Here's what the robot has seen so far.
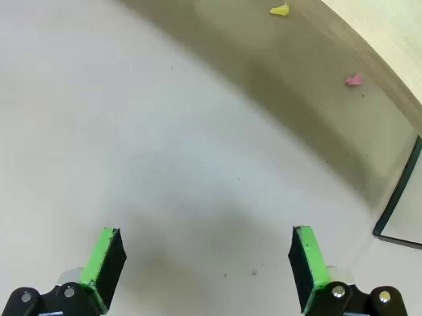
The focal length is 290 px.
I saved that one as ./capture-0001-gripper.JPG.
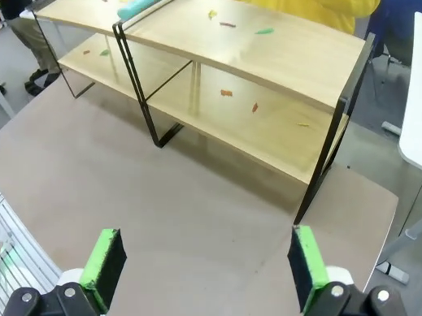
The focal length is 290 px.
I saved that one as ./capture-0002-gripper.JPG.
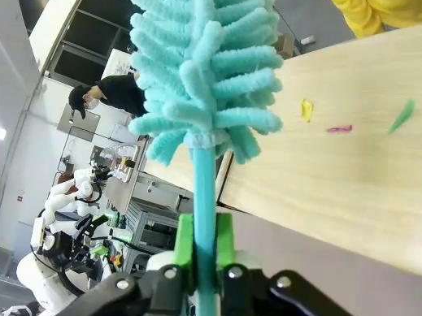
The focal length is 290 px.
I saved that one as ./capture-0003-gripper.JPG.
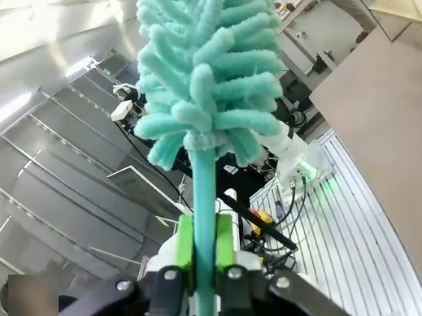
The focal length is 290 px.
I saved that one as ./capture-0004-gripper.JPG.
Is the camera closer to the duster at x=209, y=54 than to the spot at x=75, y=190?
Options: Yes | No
Yes
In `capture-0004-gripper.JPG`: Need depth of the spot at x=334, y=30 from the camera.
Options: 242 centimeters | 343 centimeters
343 centimeters
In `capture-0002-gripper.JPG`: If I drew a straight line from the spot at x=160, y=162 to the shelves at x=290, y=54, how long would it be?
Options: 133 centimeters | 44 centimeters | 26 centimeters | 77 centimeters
44 centimeters
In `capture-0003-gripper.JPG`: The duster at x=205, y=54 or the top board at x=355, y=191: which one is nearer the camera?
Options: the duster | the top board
the duster
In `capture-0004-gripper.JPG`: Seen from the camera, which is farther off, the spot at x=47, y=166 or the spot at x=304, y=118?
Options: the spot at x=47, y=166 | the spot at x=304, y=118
the spot at x=47, y=166
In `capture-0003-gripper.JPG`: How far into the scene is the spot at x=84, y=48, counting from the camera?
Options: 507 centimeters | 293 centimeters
507 centimeters
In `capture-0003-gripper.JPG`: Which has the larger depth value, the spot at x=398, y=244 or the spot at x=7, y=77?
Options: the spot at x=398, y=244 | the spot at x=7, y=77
the spot at x=7, y=77
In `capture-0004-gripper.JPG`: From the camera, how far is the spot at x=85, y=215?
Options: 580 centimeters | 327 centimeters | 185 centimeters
327 centimeters
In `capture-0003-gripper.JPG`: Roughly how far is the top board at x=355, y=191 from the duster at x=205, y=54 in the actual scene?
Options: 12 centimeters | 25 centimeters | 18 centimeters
18 centimeters
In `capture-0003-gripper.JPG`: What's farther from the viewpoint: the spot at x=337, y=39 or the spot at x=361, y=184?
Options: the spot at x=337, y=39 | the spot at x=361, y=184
the spot at x=337, y=39
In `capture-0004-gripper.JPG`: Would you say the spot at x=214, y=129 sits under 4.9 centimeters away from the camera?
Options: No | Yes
No
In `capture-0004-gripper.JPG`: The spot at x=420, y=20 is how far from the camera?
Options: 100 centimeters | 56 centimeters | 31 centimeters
56 centimeters
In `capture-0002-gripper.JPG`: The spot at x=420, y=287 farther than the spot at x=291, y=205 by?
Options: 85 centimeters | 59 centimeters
59 centimeters
